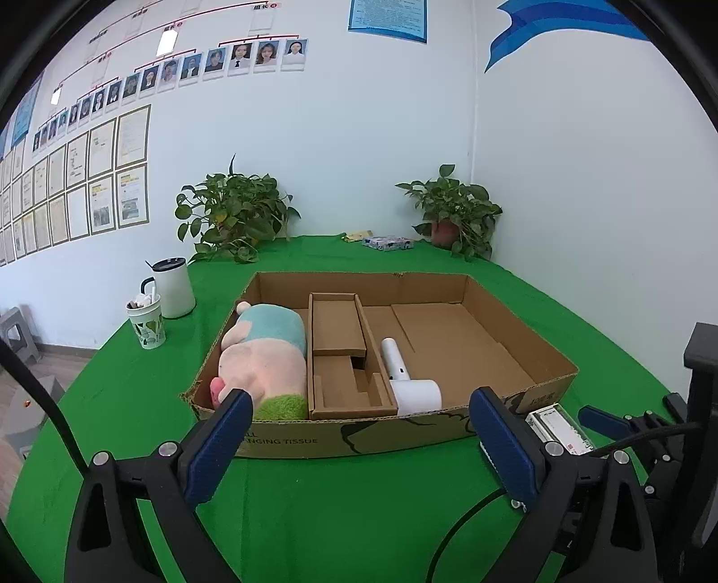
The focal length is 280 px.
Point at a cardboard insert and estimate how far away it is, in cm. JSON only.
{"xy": [341, 354], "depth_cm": 34.3}
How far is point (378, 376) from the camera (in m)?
0.277
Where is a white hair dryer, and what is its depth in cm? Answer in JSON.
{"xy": [411, 381], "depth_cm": 28.2}
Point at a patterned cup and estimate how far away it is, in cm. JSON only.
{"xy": [147, 323], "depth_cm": 35.1}
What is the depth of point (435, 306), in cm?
56.2
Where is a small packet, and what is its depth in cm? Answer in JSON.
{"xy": [388, 242], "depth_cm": 102.1}
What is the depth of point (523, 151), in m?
0.767
